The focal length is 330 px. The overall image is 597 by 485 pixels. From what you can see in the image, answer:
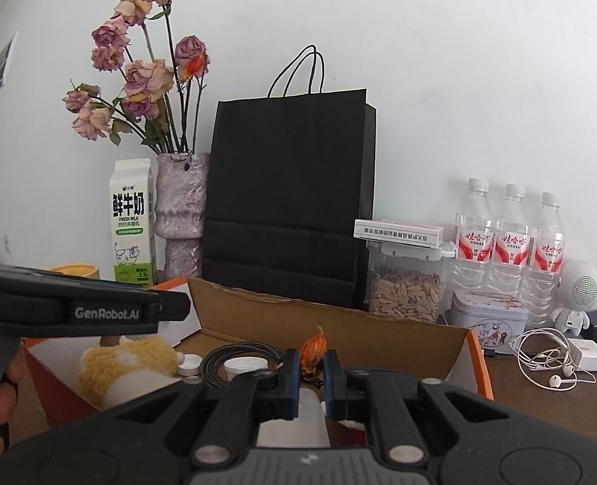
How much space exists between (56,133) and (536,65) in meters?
1.289

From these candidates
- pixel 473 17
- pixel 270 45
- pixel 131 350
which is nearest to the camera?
pixel 131 350

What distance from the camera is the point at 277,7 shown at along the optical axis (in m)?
0.542

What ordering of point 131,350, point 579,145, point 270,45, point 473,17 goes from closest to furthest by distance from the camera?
point 131,350
point 579,145
point 473,17
point 270,45

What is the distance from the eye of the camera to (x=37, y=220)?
3.096 ft

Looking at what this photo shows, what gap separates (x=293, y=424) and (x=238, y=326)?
0.194 metres

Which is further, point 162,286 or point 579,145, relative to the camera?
point 579,145

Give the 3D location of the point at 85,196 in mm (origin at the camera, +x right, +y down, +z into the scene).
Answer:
(-610, -148, 801)

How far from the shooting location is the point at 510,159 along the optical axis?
438 mm

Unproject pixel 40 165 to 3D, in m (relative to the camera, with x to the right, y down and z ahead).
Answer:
(-0.932, -0.311, 0.903)

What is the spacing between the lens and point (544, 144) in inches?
16.17

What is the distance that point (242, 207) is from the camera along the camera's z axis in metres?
0.496

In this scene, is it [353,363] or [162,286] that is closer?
[353,363]

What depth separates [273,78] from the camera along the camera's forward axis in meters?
0.564

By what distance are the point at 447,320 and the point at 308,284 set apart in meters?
0.204

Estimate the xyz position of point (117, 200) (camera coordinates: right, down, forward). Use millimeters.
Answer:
(-310, -79, 504)

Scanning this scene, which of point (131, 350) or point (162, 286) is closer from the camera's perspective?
point (131, 350)

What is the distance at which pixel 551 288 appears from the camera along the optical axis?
1.288 feet

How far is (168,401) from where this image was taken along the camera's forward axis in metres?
0.074

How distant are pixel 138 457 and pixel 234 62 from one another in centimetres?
68.3

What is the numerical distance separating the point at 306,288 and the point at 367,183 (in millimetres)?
171

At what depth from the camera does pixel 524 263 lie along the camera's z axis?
16.05 inches

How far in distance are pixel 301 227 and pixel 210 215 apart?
0.159 metres
